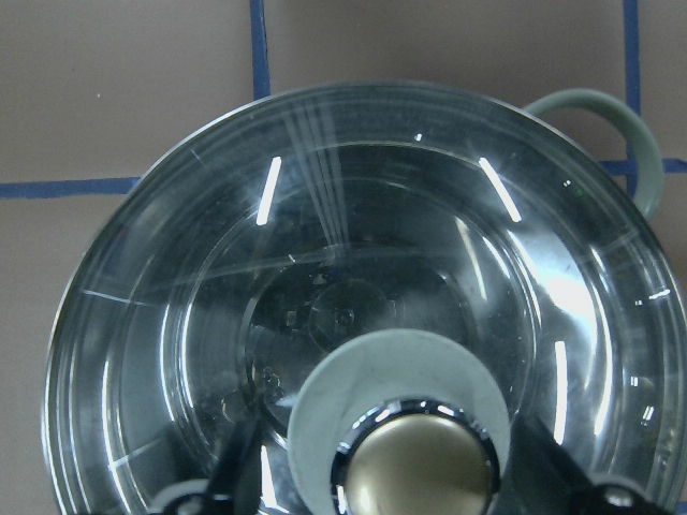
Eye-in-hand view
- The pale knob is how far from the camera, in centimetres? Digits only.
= 12.7
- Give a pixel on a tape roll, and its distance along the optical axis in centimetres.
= tape roll not visible
